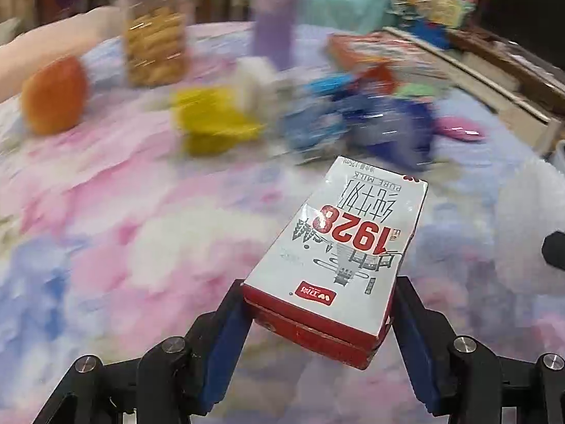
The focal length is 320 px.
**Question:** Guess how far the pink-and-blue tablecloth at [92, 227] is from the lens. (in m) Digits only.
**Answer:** 0.178

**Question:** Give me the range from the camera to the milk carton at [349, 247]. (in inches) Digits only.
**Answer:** 4.4

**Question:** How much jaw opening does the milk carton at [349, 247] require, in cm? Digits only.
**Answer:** 4.4

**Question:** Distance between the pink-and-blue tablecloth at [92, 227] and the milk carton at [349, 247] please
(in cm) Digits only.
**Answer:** 17.8

